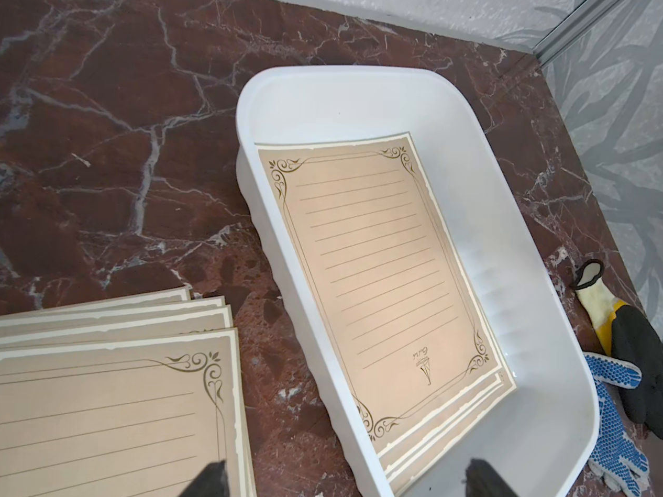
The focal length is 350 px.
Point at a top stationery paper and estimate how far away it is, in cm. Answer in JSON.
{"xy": [410, 334], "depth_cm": 32.3}
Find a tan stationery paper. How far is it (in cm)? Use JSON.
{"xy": [22, 456], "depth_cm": 18.2}
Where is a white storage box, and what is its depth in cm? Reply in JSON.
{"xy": [298, 105], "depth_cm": 27.5}
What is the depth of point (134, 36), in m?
0.273
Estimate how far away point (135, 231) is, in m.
0.238
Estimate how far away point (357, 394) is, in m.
0.281
